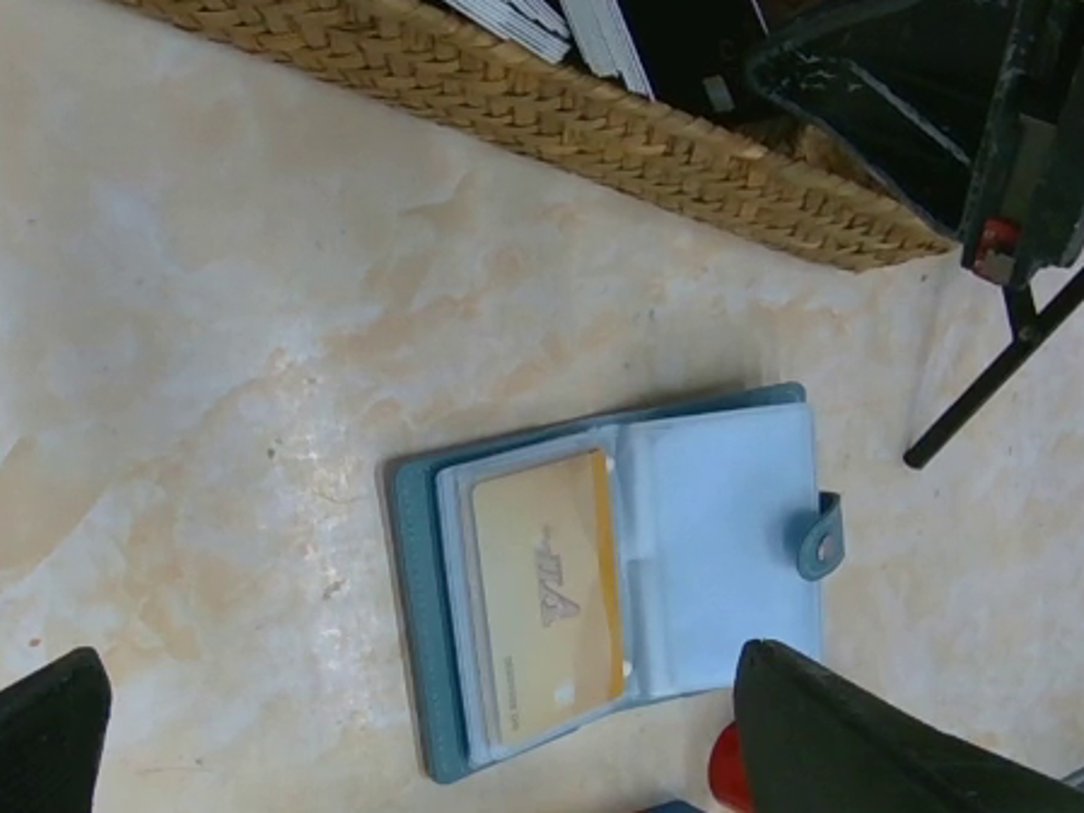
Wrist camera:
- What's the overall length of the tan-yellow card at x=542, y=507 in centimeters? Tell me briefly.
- The real-world length of the tan-yellow card at x=542, y=507 comes to approximately 8.4 centimetres.
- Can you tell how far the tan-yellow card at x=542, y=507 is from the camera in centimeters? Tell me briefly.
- Seen from the camera, the tan-yellow card at x=542, y=507 lies at a depth of 32.5 centimetres.
